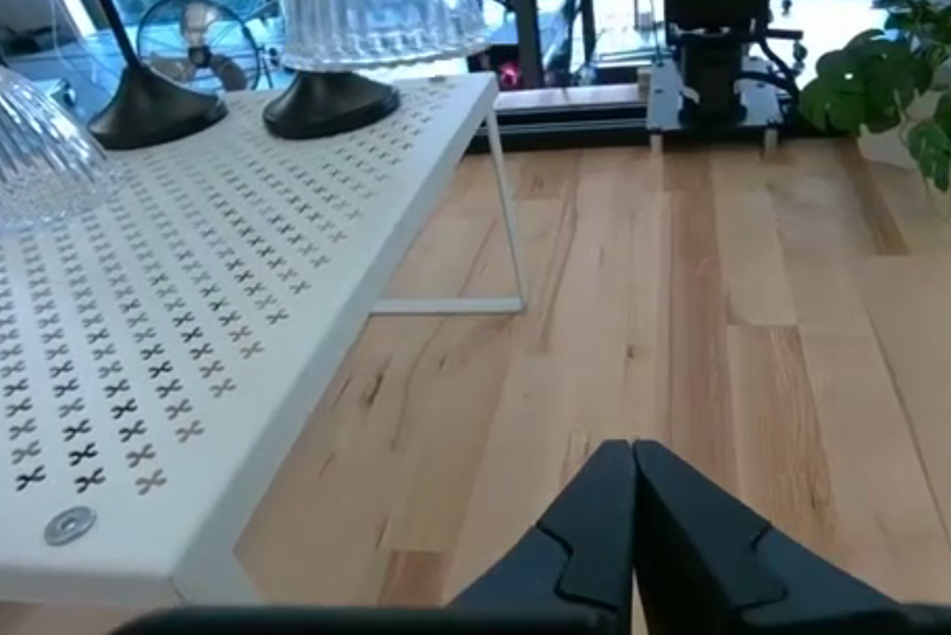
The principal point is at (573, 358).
Report x, y, z in centimetres for the white platform, relative to the camera, with axes x right, y down, z forward.
(-13.7, -0.5, 20.5)
